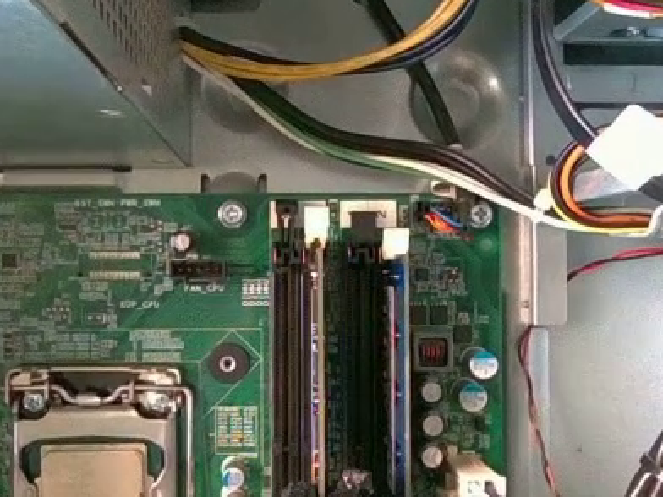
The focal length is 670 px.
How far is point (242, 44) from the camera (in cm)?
20.9
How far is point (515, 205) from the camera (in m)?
0.19
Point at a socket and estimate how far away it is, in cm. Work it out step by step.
Pixel: (90, 484)
Edge pixels: (11, 484), (193, 476)
Size in pixels = √((193 − 11)² + (484 − 476)²) = 182 px
True size ≈ 5.1 cm
Distance from the camera = focal length × true size ÷ size in pixels = 670 × 5.1 ÷ 182 = 18.8 cm
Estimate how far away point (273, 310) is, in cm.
18.6
